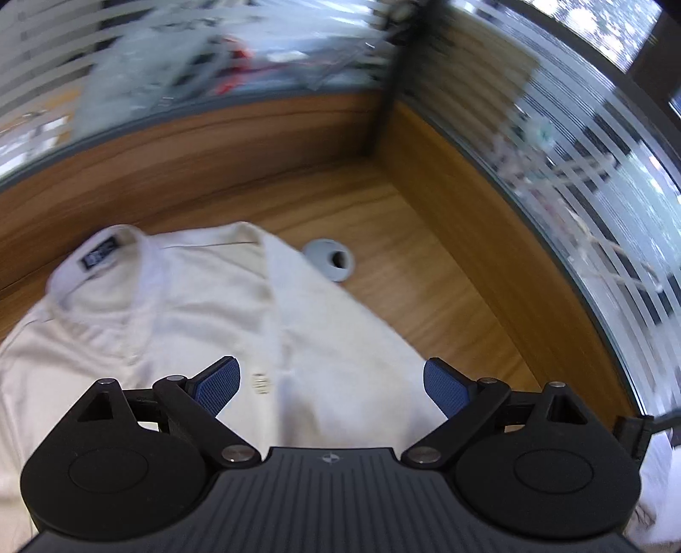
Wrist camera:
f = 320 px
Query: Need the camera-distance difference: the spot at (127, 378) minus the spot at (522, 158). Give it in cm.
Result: -4.6 cm.
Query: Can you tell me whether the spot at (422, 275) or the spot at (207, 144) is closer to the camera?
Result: The spot at (207, 144).
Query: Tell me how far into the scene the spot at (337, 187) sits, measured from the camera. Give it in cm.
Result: 45.4 cm.
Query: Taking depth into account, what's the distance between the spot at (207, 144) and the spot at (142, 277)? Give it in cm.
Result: 16.9 cm.
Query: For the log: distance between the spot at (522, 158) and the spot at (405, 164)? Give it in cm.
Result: 18.8 cm.
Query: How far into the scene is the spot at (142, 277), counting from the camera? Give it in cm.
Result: 29.0 cm.
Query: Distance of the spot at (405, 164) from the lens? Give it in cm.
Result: 44.9 cm.
